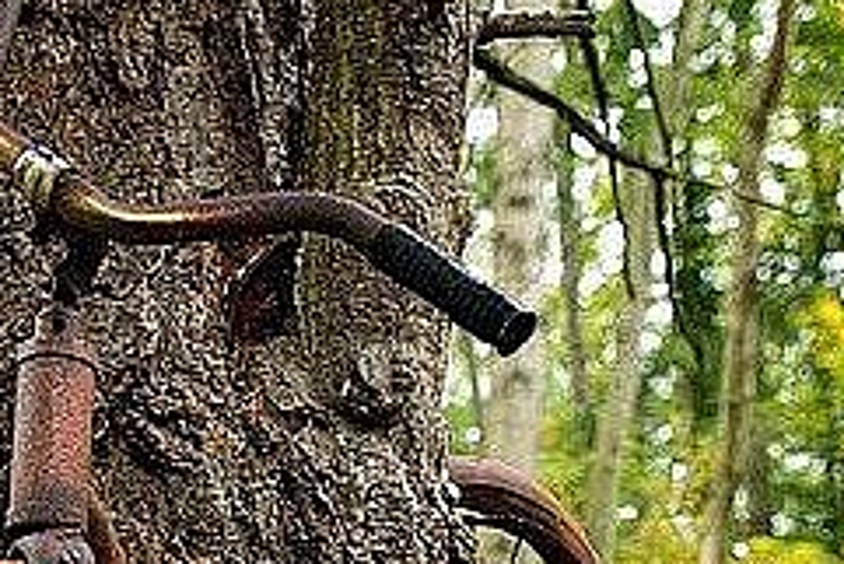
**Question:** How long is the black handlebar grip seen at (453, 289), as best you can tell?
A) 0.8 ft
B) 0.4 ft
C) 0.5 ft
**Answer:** B

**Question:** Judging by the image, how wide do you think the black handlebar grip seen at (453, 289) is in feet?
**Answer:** 0.1 ft

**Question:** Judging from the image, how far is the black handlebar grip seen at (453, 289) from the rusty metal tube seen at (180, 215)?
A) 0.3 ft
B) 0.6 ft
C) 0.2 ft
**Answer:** B

